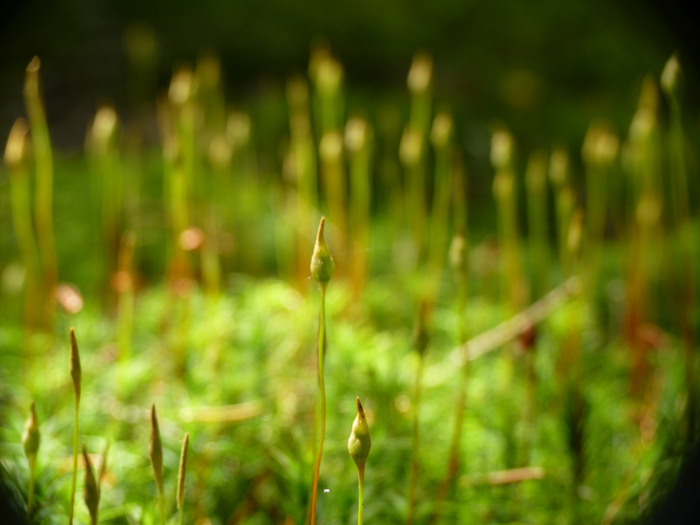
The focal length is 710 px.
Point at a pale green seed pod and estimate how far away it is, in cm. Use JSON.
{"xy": [156, 448], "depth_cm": 6.3}
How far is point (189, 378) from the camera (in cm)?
10.6
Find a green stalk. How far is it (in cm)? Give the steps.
Pixel: (681, 231)
Edges: (673, 57), (692, 438)
Apparent span = sqrt((692 - 673)^2 + (438 - 57)^2) = 381 px
Physical span: about 5.2 cm
Depth = focal length * physical span / apparent span = 710 * 5.2 / 381 = 9.7 cm
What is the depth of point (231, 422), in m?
0.099
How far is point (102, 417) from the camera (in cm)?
10.2
